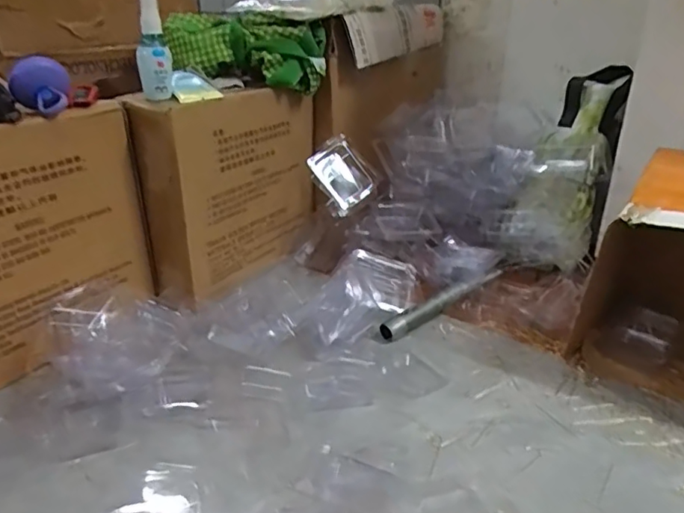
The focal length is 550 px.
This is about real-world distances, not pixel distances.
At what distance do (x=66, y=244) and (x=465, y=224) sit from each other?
1.948ft

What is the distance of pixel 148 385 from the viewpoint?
0.59 metres

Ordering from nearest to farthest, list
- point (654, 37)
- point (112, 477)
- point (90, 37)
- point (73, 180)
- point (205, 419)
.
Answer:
point (112, 477) < point (205, 419) < point (73, 180) < point (654, 37) < point (90, 37)

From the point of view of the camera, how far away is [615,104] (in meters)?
0.85

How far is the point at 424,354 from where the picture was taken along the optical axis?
666mm

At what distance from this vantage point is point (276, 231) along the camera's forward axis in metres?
0.87

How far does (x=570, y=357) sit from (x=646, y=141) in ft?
1.19

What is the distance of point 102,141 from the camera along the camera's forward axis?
0.63m

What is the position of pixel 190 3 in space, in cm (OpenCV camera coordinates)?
(-26.3, -44.0, 94.9)

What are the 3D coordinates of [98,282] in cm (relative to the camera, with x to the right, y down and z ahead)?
(-30.3, 3.2, 67.9)

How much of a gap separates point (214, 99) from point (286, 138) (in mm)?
159

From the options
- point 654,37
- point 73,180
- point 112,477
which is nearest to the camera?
point 112,477

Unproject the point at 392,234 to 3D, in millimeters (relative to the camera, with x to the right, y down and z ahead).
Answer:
(73, -32, 787)

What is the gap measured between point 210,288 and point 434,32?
0.62 meters

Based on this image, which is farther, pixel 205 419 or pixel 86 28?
pixel 86 28

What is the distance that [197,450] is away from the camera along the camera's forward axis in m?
0.52

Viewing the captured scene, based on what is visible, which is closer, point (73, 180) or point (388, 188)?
point (73, 180)

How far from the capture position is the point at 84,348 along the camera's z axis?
1.951ft

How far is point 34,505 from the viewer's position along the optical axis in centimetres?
47.0

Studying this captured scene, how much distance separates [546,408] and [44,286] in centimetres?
57.0

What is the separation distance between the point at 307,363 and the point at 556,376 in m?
0.28

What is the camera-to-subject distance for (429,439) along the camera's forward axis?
53.7 centimetres

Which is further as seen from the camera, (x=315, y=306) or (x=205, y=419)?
(x=315, y=306)
